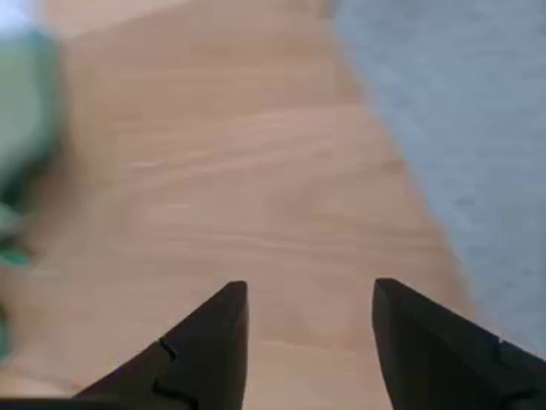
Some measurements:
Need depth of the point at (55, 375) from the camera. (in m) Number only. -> 0.303
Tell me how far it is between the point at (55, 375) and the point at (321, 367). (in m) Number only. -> 0.196
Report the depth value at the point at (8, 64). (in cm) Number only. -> 24.8
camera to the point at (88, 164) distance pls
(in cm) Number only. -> 24.9
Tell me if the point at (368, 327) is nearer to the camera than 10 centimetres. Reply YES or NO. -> NO
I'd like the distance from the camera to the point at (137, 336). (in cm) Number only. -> 25.5
